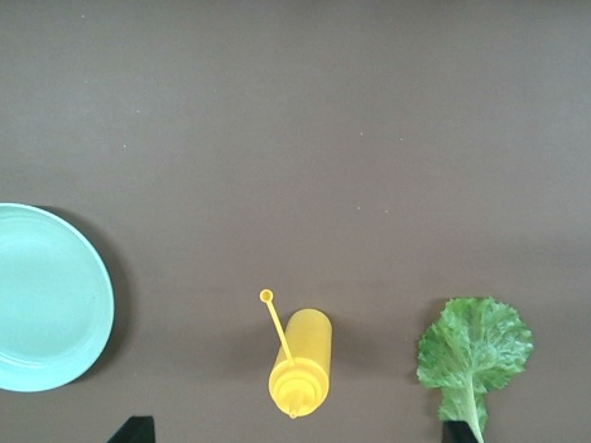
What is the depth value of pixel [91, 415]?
54.9 centimeters.
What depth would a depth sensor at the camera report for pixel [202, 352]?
52.9 centimeters.
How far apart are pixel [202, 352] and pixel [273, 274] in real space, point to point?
11.7 centimeters.
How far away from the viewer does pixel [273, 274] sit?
51.2 centimeters.
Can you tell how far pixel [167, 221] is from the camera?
51.7 centimeters.
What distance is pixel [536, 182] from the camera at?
47.6 centimeters.
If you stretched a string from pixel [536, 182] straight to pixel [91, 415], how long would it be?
54.0 centimeters.
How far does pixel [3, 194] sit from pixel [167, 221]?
17.3 centimeters.
